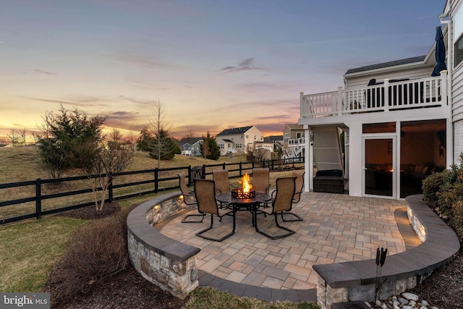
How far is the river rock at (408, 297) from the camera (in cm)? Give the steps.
Edges: (401, 294), (419, 298)
Real span ≈ 16.3 cm
Apparent span = sqrt((419 - 401)^2 + (298 - 294)^2) = 18 px
Focal length ≈ 220 px
Depth = focal length * real span / apparent span = 220 * 16.3 / 18 = 199.2 cm
